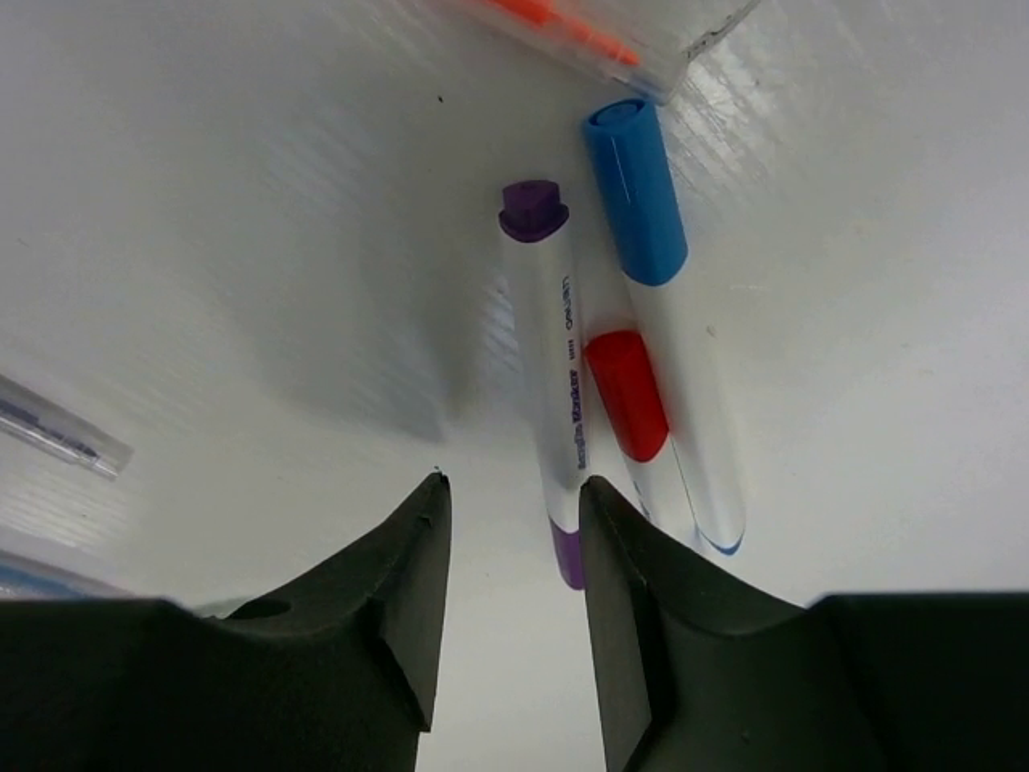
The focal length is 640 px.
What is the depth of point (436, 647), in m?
0.12
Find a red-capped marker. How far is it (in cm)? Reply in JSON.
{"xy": [616, 354], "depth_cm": 13.5}
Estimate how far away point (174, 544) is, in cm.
19.9
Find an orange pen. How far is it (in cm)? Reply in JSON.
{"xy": [602, 41], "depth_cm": 9.7}
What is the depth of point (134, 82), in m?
0.10
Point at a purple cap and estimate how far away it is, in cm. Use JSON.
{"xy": [534, 213], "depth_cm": 11.1}
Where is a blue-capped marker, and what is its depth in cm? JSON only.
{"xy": [623, 132], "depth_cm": 10.1}
